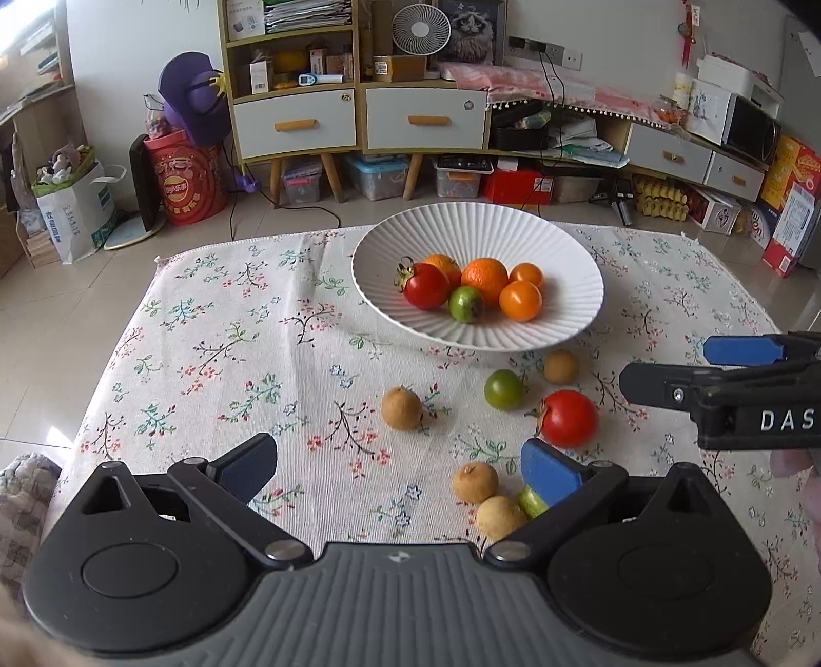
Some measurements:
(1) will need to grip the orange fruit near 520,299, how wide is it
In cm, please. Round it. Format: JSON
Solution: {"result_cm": 3}
